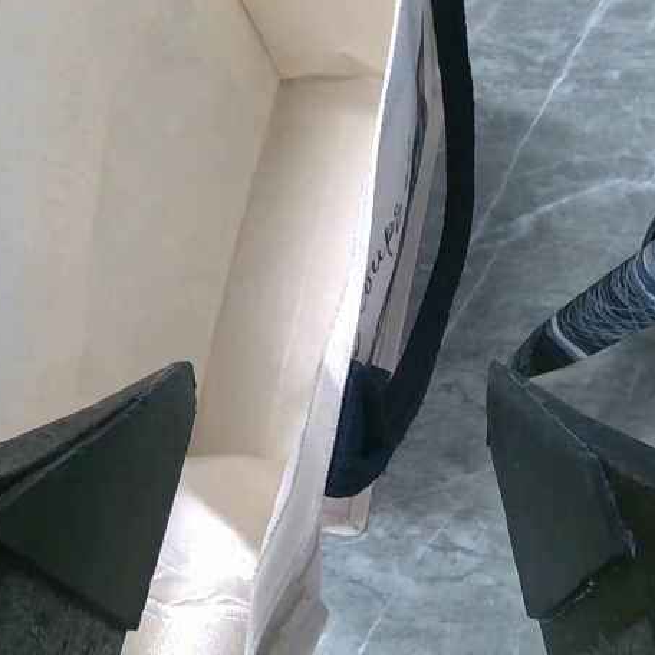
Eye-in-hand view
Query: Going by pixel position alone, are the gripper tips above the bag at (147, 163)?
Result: No.
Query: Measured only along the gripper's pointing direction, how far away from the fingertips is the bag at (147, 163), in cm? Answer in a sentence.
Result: That'd be 18.2 cm.
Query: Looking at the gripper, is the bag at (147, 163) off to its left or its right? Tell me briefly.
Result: Confirmed: left.
